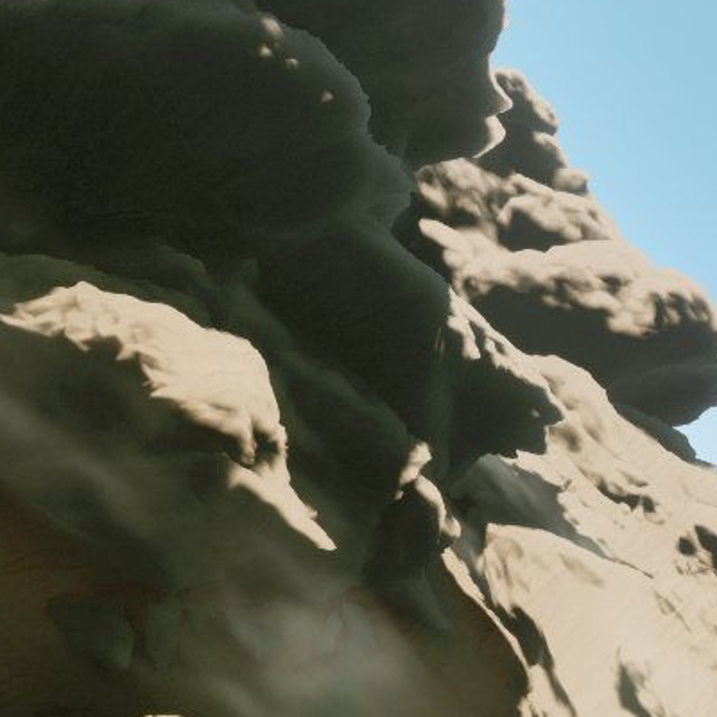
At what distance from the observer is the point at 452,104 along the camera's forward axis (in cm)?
6214

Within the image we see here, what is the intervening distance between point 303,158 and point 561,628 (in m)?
41.1

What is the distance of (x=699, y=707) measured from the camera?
38384 mm

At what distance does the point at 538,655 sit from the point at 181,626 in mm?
32331

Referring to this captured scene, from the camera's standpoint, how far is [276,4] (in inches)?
1761

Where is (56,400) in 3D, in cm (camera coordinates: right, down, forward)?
(-1085, 144, 2140)

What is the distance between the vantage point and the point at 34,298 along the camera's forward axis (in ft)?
70.7

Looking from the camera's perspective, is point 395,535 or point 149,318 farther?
point 395,535

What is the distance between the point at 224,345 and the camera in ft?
81.1

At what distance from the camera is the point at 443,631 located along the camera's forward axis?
1788 inches

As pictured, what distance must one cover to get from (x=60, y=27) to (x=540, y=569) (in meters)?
53.6

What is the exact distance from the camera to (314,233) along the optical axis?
40.2m

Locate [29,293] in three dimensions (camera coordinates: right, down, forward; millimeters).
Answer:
(-12147, -2499, 21738)

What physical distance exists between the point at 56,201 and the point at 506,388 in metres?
35.3

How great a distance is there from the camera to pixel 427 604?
4216 centimetres

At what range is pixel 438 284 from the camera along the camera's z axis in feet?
142

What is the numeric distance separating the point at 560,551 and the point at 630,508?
51.5 ft

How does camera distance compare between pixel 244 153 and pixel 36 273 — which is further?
pixel 244 153

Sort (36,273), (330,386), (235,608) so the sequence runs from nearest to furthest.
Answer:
(36,273)
(235,608)
(330,386)

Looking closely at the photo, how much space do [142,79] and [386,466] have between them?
82.0ft

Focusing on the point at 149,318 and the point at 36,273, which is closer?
the point at 149,318

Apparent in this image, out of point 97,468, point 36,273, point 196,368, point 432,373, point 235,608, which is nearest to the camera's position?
point 97,468

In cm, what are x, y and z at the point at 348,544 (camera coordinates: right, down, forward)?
(-42, 930, 2987)
